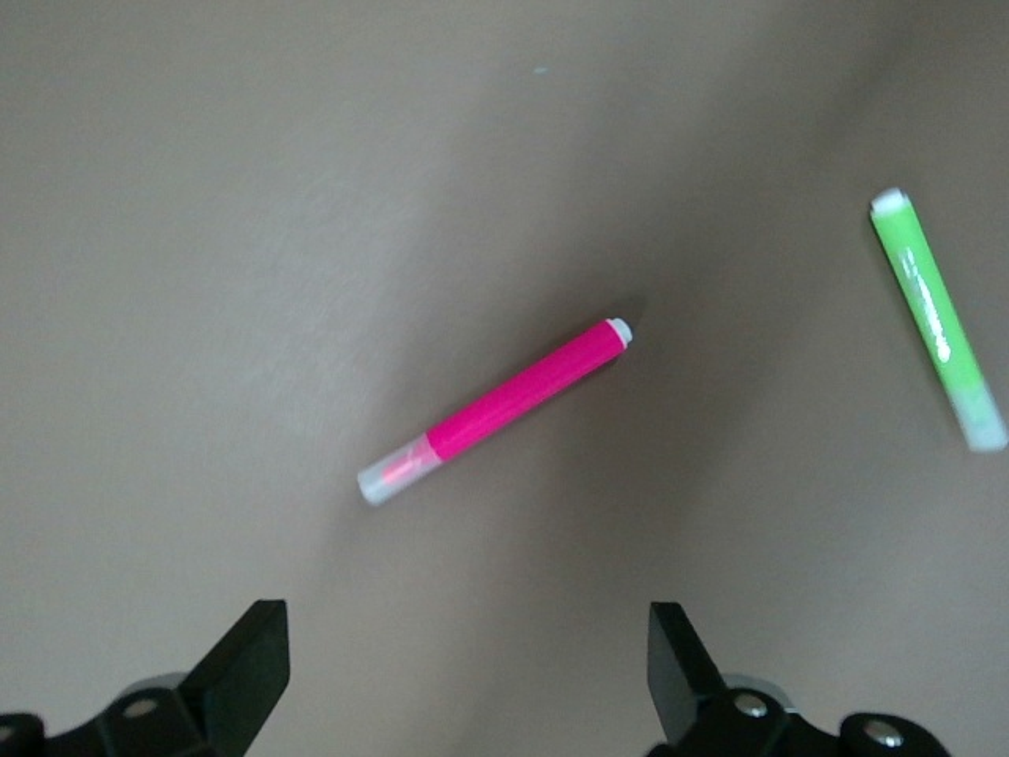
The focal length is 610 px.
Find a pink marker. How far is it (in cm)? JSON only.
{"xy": [497, 410], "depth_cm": 24.7}
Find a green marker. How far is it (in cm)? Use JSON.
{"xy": [938, 320], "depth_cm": 25.9}
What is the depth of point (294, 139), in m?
0.23
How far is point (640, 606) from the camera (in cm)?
28.2
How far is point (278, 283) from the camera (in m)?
0.24
